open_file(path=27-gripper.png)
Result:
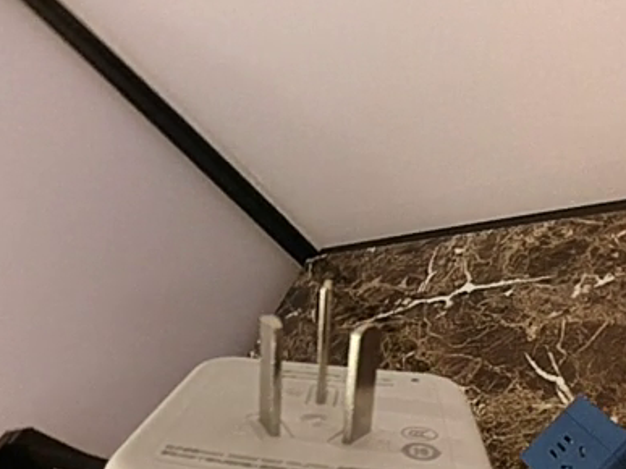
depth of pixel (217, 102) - 753 mm
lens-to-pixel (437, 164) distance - 636 mm
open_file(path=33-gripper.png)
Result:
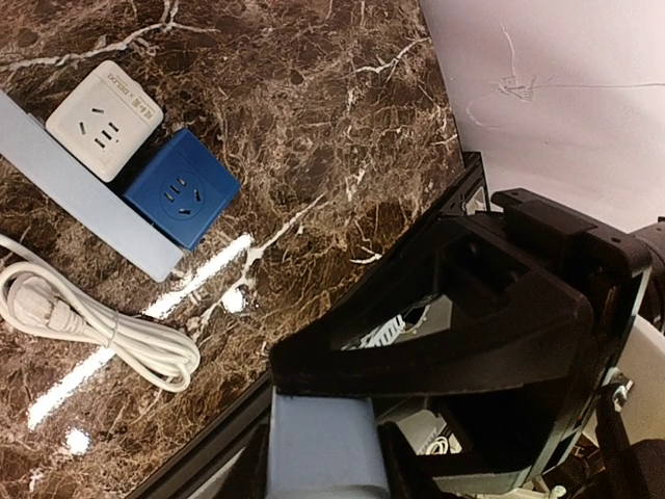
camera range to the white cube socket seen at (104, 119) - 172 mm
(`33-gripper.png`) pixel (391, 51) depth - 413 mm
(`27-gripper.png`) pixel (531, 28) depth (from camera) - 441 mm
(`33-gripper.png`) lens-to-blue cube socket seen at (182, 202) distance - 213 mm
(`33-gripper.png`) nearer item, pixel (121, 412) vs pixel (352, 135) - pixel (121, 412)
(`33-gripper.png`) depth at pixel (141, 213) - 202 mm
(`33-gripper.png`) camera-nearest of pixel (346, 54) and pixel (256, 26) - pixel (256, 26)
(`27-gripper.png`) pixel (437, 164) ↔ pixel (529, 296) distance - 202 mm
